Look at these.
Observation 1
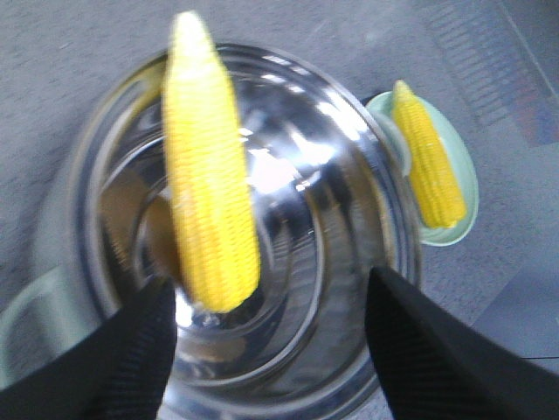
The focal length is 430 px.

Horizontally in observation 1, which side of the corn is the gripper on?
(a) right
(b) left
(b) left
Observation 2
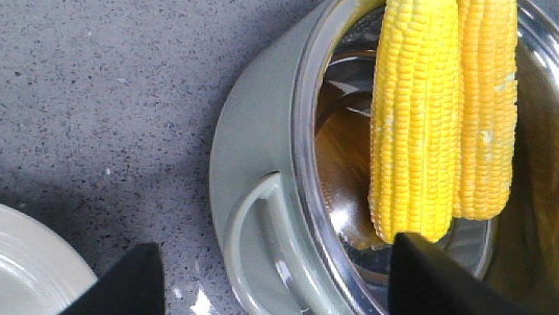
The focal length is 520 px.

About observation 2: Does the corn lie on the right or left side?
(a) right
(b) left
(a) right
